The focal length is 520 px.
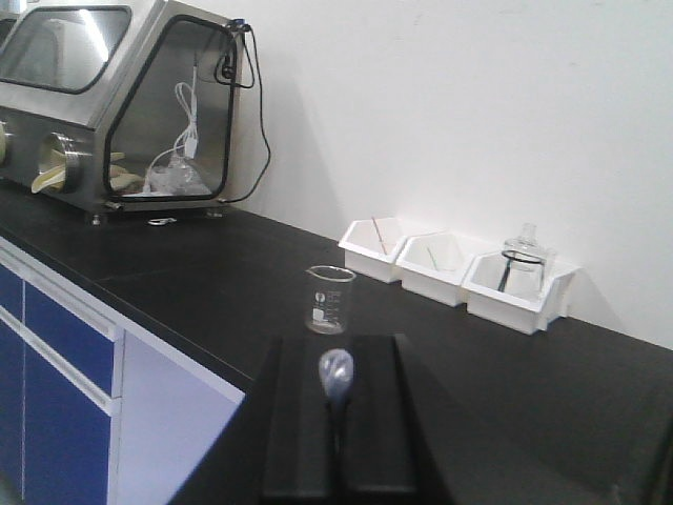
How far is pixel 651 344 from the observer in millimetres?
1031

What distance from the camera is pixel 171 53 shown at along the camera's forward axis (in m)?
1.39

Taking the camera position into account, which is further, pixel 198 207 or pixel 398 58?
pixel 198 207

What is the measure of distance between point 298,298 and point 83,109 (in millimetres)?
726

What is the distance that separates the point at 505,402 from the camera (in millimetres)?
715

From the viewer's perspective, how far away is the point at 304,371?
0.10m

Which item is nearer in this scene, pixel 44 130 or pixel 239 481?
pixel 239 481

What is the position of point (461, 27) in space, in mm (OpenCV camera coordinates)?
(295, -502, 1245)

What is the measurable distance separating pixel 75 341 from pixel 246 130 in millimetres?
905

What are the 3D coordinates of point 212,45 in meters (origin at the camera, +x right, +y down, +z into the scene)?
(-0.349, -0.540, 1.462)

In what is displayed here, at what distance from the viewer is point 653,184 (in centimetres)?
102.6

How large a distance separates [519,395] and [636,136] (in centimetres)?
61.8

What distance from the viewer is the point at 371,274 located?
3.941 ft

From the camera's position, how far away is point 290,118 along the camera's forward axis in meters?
1.60

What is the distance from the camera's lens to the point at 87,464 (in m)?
1.05

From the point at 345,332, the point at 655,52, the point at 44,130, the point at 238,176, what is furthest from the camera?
the point at 238,176

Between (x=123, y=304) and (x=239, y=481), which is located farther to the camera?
(x=123, y=304)

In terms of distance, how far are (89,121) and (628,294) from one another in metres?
1.25

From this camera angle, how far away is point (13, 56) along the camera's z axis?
5.023 feet

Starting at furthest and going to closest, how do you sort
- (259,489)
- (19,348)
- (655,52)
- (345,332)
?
(19,348), (655,52), (345,332), (259,489)

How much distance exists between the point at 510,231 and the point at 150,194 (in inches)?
37.30

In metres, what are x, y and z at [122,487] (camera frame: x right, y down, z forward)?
(-0.422, 0.491, 1.030)

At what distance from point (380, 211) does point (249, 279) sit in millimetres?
487
